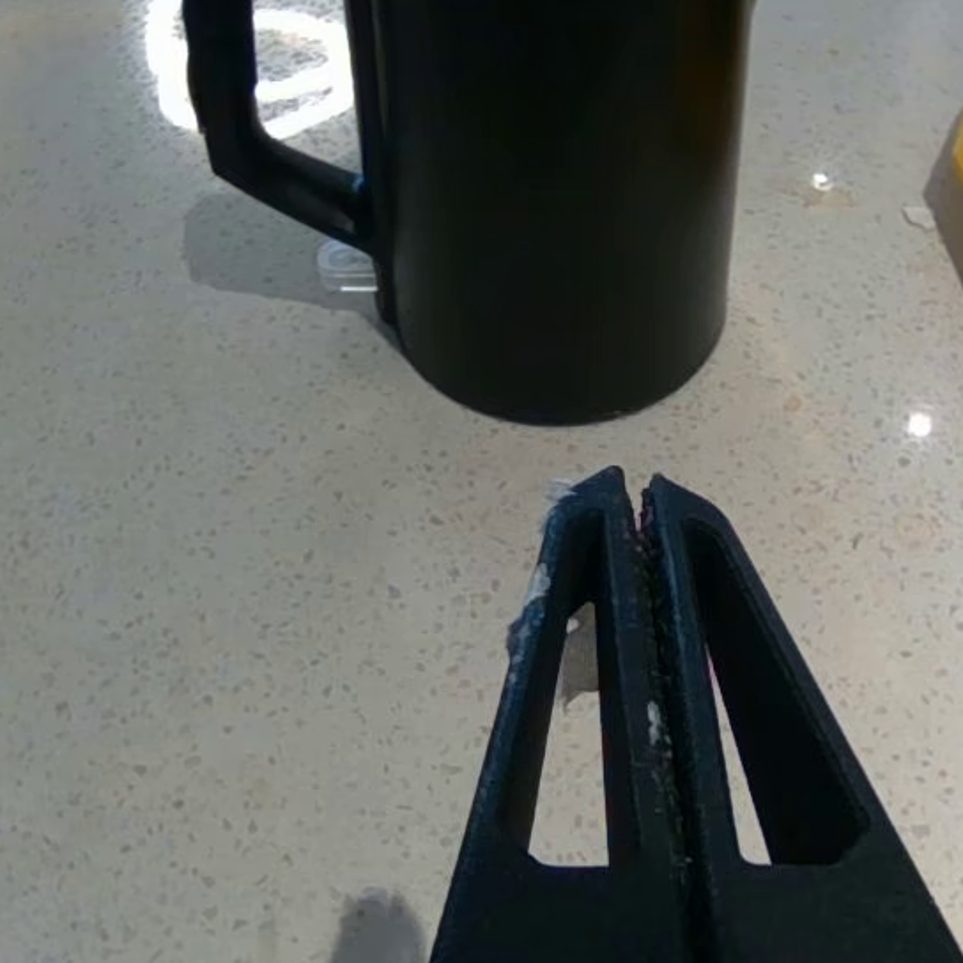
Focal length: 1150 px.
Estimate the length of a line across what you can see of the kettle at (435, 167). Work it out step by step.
Physical span ≈ 17.7 cm
Edges: (213, 167), (737, 167)
Span in the image = 737 - 213 = 524 px
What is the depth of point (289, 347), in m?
0.446
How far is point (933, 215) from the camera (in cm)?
48.7
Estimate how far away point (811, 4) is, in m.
0.572
